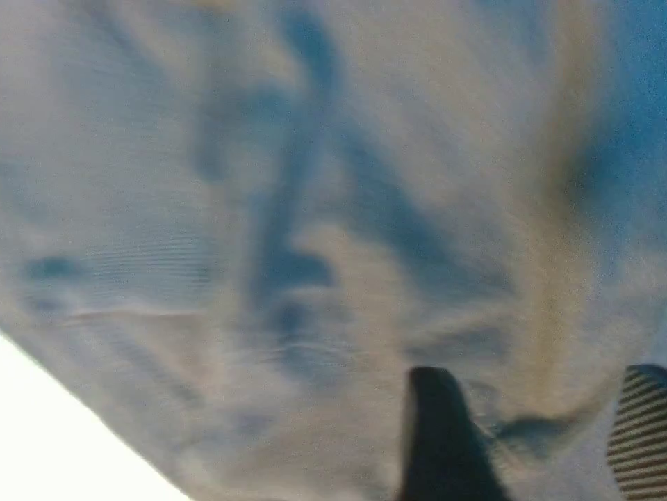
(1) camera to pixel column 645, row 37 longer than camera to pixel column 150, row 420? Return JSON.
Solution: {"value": false}
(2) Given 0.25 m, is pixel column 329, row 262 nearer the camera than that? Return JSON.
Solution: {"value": true}
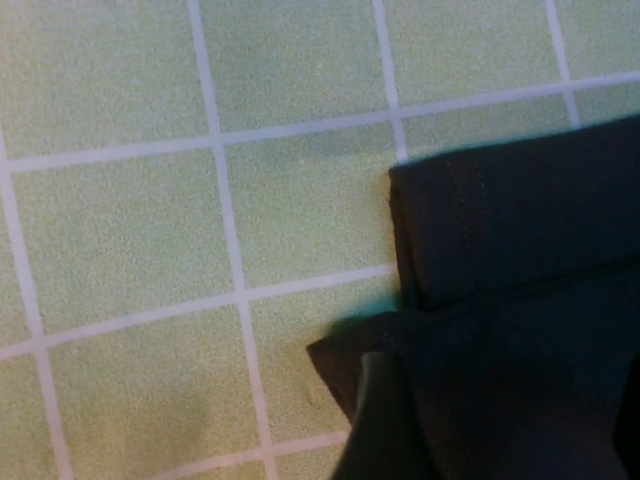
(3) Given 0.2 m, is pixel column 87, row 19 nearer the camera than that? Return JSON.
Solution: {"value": true}
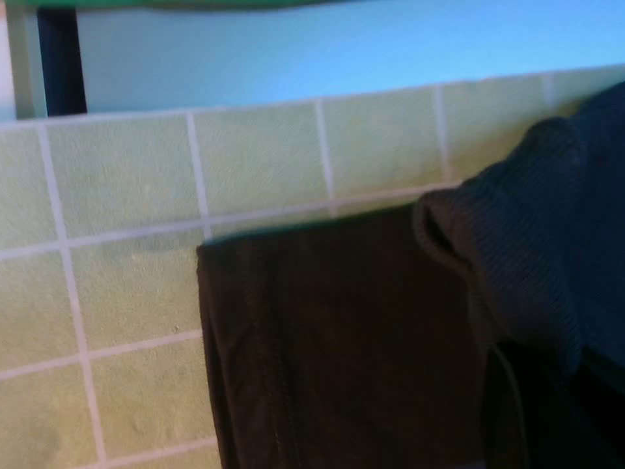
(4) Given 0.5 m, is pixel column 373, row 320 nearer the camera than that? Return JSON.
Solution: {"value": true}
